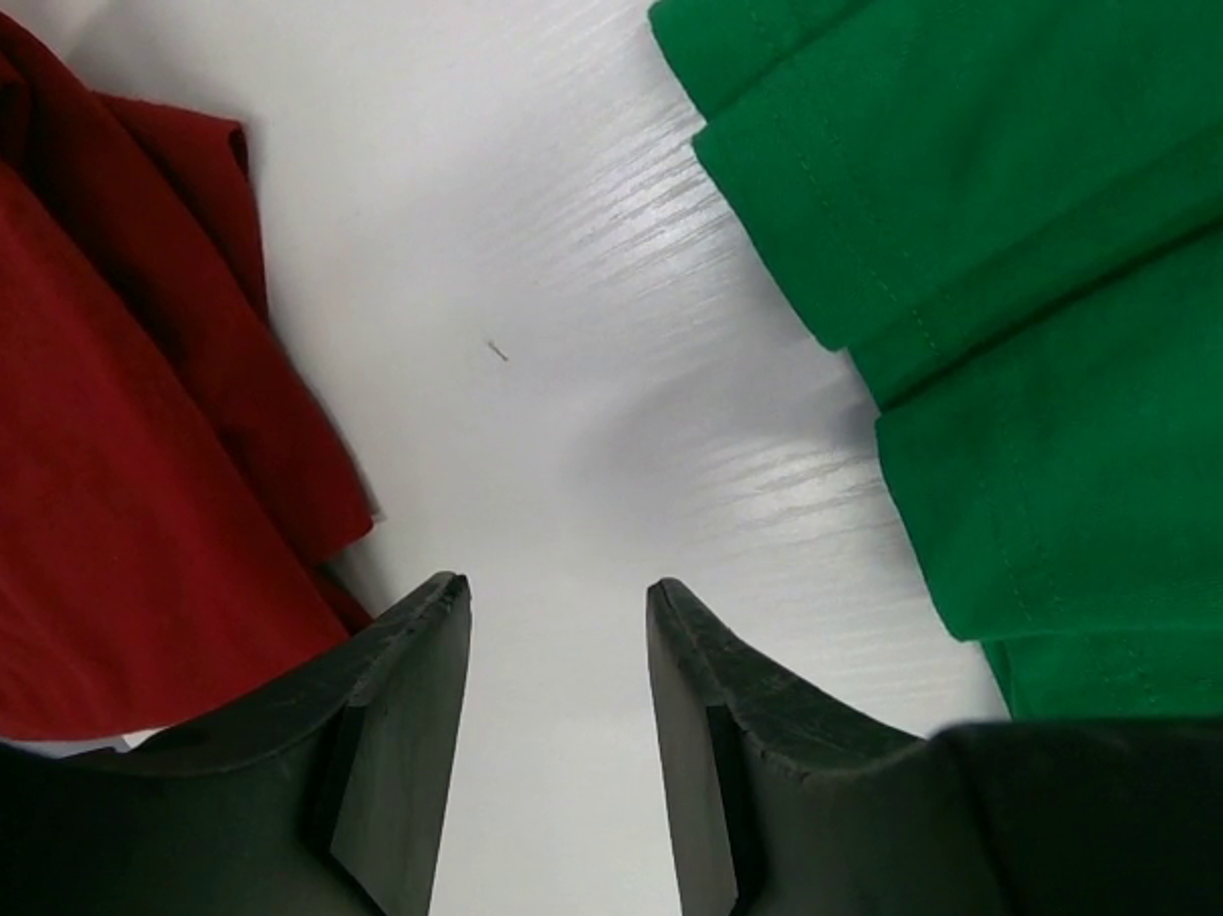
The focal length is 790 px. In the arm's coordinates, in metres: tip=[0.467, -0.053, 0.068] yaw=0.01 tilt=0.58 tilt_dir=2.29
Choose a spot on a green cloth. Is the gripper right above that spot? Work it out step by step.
Green cloth: at (973, 186)
Spot straight below the gripper: (638, 479)
Gap right in the image ≈ 0.061 m
Gap up in the image ≈ 0.068 m
Image right, in the arm's axes = (cos(yaw), sin(yaw)) = (cos(0.01), sin(0.01)) = (1.000, 0.010)
Image up, in the arm's axes = (-sin(yaw), cos(yaw)) = (-0.010, 1.000)
Move = gap right × image right + gap up × image up = 0.061 × (1.000, 0.010) + 0.068 × (-0.010, 1.000) = (0.060, 0.069) m
Target = tip + move = (0.467, -0.053) + (0.060, 0.069) = (0.527, 0.016) m
Length of the move = √(0.060² + 0.069²) = 0.091 m
Lined up (within 0.02 m)? 0.091 ≥ 0.02, so no
